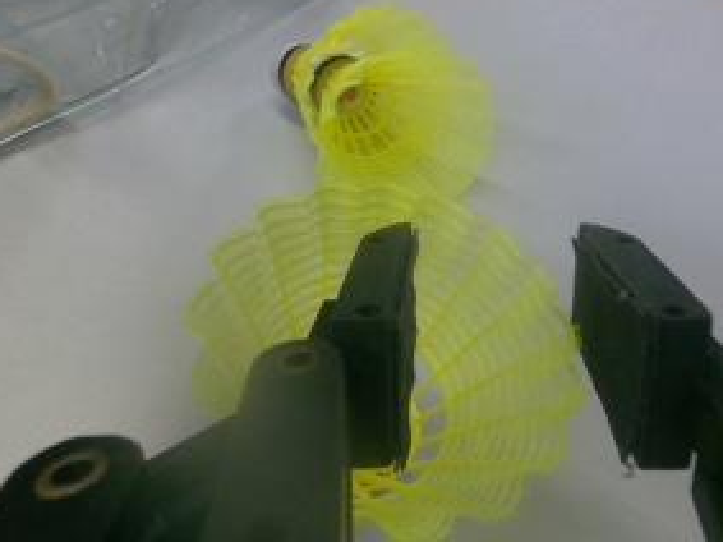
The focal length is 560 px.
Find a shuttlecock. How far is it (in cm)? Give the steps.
Location: (392, 98)
Endpoints: (339, 24), (444, 196)
Size in the image = √((444 - 339)² + (196 - 24)²) = 202 px
Real size ≈ 7.2 cm
Distance from the camera = focal length × real size / size in the image = 560 × 7.2 / 202 = 20.0 cm
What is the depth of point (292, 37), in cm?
29.4
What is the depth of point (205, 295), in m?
0.181
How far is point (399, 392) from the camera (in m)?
0.076
